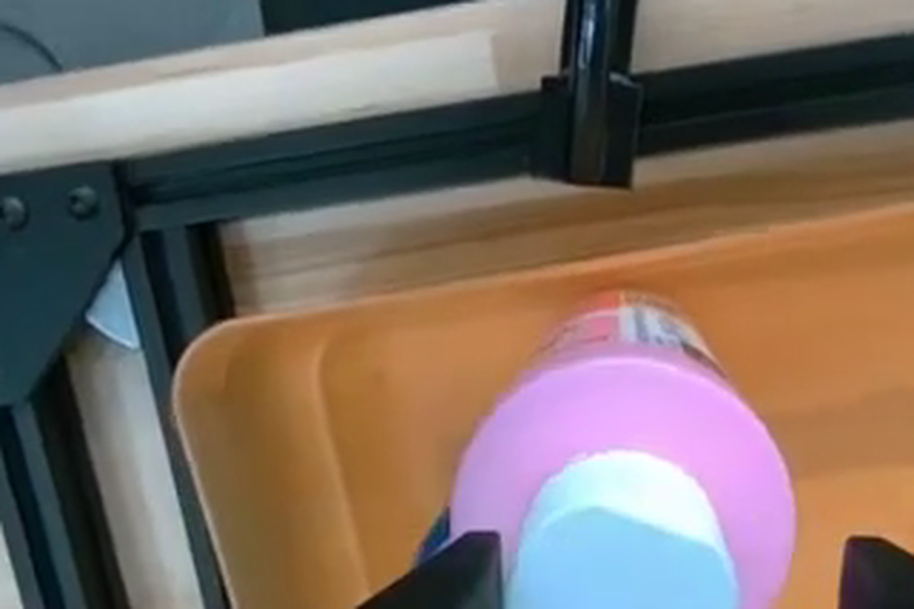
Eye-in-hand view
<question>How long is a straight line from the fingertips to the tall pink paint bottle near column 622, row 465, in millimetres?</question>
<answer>The fingertips are 17 millimetres from the tall pink paint bottle near column 622, row 465.</answer>
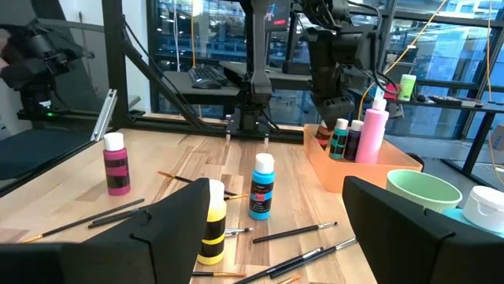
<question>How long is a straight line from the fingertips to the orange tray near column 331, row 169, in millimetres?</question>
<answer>The fingertips are 390 millimetres from the orange tray near column 331, row 169.</answer>
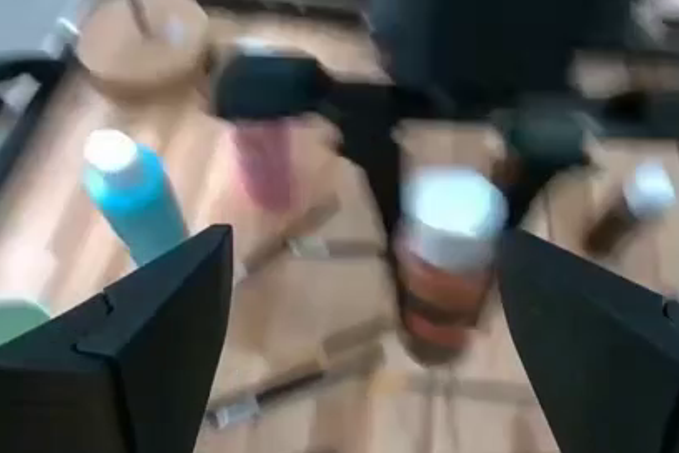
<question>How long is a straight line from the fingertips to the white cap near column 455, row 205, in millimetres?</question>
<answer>The fingertips are 70 millimetres from the white cap near column 455, row 205.</answer>
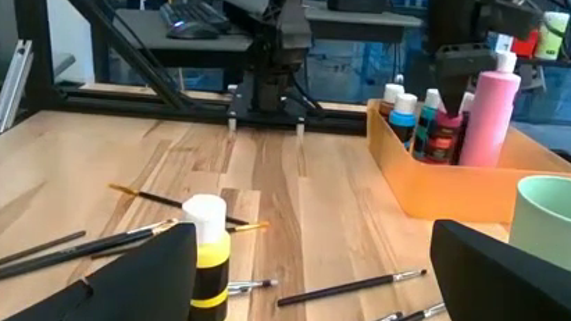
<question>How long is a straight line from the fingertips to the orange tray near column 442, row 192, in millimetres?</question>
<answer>The fingertips are 398 millimetres from the orange tray near column 442, row 192.</answer>
